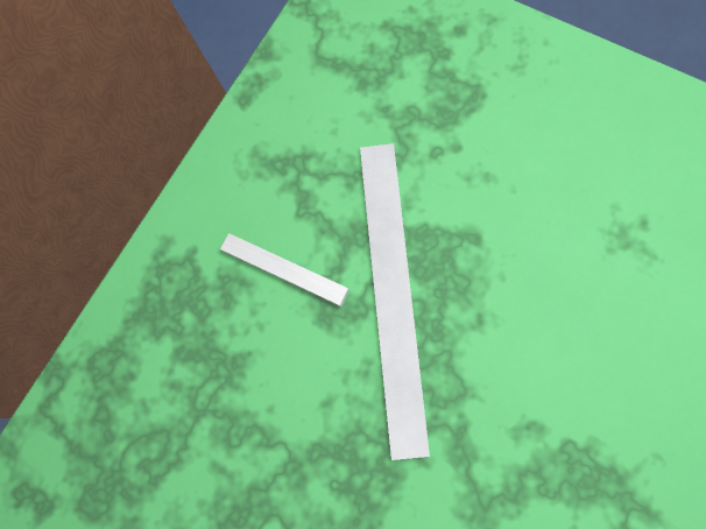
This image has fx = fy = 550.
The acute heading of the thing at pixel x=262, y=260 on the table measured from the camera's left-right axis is 26°.
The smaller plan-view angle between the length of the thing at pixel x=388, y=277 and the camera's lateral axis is 85°.
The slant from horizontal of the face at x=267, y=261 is 1°.
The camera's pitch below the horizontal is 75°.
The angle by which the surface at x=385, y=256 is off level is 0°.
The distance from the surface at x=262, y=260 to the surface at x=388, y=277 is 3 inches.
